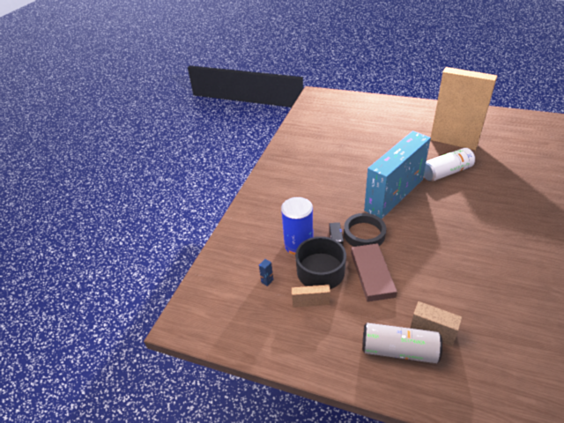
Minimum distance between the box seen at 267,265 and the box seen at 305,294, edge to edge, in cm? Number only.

6.4

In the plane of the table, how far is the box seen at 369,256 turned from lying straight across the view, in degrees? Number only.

83

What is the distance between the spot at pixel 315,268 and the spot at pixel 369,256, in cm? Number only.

11.8

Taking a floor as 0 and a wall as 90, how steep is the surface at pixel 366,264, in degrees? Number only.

0

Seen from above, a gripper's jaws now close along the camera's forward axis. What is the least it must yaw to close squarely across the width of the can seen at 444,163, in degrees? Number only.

25

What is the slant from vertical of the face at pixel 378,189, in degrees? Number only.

0

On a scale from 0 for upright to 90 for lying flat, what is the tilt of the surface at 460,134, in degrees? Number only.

0

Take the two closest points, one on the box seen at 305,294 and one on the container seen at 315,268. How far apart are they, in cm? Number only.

1.8

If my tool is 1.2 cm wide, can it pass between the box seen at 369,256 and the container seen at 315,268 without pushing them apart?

yes

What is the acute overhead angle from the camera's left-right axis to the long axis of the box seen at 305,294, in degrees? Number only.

2

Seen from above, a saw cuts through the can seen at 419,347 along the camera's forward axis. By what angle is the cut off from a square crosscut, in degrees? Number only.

11

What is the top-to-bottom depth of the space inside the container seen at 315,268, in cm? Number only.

4.8

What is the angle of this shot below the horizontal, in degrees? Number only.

42

